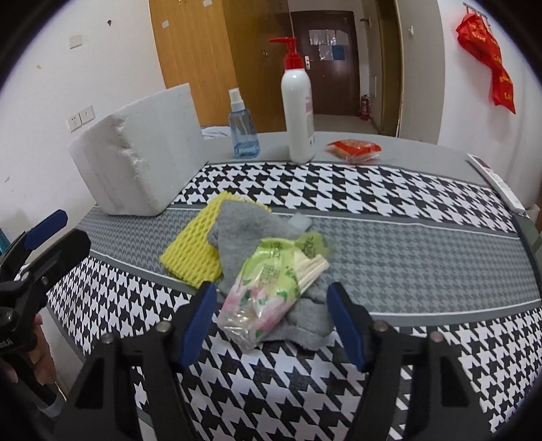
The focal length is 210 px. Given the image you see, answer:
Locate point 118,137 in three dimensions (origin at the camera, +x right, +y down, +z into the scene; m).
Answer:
(-0.180, -0.110, 0.177)

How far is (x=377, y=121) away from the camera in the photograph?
2360 mm

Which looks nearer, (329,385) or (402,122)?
(329,385)

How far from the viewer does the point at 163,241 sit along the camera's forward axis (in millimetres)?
225

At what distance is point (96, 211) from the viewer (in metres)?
0.330

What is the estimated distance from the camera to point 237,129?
321mm

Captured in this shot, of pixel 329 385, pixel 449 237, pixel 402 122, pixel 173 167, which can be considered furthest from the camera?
pixel 402 122

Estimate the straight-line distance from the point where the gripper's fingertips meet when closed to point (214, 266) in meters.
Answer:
0.068

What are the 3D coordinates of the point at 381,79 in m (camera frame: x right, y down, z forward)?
(1.387, -1.896, 1.804)

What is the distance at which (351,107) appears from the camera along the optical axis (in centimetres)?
296.6

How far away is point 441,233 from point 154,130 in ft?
1.235

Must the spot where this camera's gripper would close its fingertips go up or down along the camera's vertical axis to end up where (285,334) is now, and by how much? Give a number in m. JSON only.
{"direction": "down", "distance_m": 0.031}

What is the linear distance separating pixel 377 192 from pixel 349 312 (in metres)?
0.199

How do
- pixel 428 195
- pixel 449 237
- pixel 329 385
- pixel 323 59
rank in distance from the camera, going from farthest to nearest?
pixel 323 59, pixel 428 195, pixel 449 237, pixel 329 385

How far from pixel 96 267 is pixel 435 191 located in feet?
1.600

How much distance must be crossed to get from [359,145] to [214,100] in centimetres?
130.0

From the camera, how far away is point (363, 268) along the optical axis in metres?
0.163

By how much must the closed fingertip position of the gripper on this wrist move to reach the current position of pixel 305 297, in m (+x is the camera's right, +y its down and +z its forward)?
(0.023, 0.011, 0.011)

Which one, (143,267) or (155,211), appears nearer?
(143,267)

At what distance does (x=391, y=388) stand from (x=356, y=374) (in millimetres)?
81

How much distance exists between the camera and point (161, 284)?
7.10 inches

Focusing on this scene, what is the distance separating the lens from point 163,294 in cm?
17.1

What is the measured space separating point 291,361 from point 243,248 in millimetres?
93

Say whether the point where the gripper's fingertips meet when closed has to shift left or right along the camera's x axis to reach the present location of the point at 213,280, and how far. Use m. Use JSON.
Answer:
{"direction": "left", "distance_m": 0.050}

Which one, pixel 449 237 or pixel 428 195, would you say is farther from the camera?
pixel 428 195

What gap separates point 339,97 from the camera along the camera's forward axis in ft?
9.531

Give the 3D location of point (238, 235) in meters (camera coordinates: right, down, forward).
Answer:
(-0.026, 0.004, 0.165)
